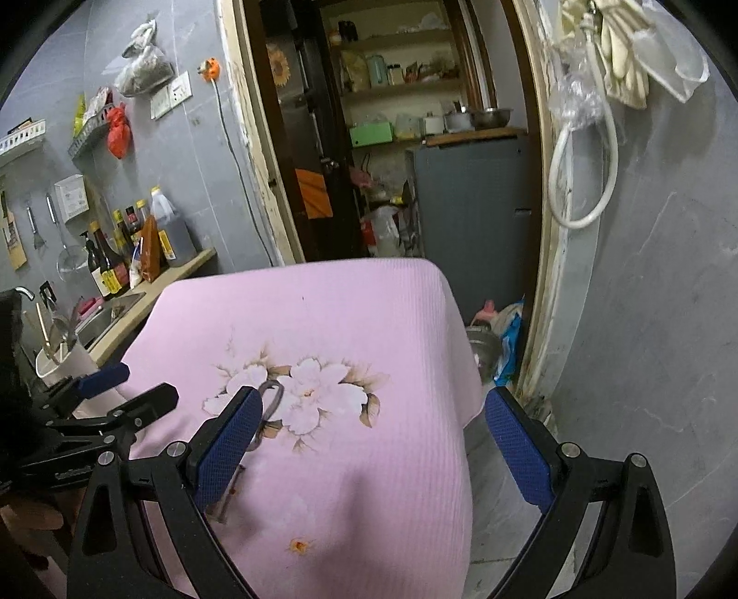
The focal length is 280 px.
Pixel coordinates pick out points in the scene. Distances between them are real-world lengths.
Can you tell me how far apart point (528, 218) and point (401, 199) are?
978 millimetres

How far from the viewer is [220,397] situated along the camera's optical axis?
0.262m

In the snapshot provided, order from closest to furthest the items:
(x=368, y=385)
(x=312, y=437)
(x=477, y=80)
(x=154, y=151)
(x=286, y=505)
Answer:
(x=286, y=505), (x=312, y=437), (x=368, y=385), (x=154, y=151), (x=477, y=80)

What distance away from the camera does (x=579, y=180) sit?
0.473 m

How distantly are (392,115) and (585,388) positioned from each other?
1853 millimetres

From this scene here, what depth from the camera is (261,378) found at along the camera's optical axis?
0.915ft

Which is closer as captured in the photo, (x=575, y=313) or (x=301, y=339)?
(x=301, y=339)

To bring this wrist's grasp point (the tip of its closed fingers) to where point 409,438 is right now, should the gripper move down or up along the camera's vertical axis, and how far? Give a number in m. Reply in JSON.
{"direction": "down", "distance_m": 0.057}

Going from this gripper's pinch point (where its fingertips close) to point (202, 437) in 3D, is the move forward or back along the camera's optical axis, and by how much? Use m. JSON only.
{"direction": "back", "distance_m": 0.058}

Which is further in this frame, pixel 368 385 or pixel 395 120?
pixel 395 120

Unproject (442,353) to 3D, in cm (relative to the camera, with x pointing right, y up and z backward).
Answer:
(6.7, -4.0, -26.0)

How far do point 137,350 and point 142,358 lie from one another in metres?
0.032

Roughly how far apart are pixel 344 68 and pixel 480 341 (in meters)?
1.793

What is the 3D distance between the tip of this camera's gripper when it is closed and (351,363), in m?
0.145

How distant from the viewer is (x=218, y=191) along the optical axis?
64.5 centimetres

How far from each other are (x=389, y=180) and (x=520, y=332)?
4.382 ft

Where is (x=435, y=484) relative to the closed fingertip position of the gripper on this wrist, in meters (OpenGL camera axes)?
(0.042, -0.079, -0.032)

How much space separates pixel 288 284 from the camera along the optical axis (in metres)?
0.400

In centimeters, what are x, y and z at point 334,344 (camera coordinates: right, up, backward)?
(-3.9, -3.6, -30.1)

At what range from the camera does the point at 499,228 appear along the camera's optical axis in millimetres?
965

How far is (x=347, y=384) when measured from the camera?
0.249 meters

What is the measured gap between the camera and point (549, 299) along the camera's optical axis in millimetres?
688

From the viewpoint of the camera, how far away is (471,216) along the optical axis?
0.951 meters

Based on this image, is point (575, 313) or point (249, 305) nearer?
point (249, 305)

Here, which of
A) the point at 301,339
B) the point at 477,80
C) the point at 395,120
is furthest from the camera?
the point at 395,120

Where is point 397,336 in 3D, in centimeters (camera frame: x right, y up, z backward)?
(2.7, -2.5, -28.5)

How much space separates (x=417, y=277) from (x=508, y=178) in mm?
781
